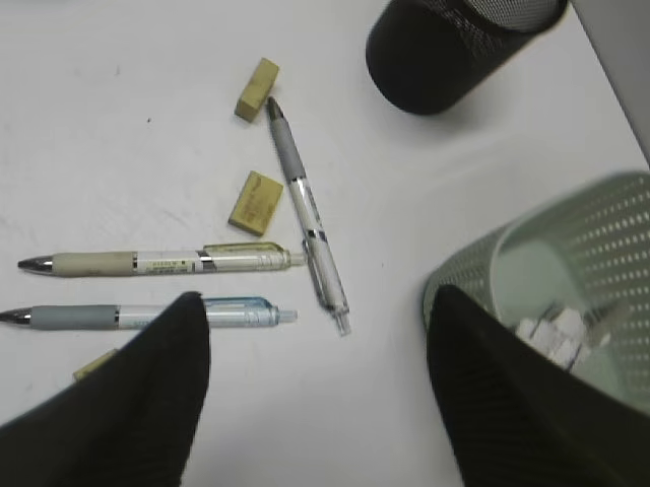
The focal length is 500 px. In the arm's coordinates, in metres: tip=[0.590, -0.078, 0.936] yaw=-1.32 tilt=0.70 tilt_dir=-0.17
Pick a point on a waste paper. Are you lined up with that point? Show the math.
Waste paper: pixel (554, 329)
Spot straight below the gripper: (220, 328)
Gap right in the image ≈ 0.201 m
Gap up in the image ≈ -0.002 m
Image right, in the arm's axes = (cos(yaw), sin(yaw)) = (cos(-1.32), sin(-1.32)) = (0.248, -0.969)
Image up, in the arm's axes = (-sin(yaw), cos(yaw)) = (0.969, 0.248)
Move = gap right × image right + gap up × image up = 0.201 × (0.248, -0.969) + (-0.002) × (0.969, 0.248) = (0.048, -0.195) m
New position = tip + move = (0.590, -0.078) + (0.048, -0.195) = (0.638, -0.273) m
Length of the move = √(0.048² + (-0.195)²) = 0.201 m
Lined up (within 0.02 m)? 0.201 ≥ 0.02, so no
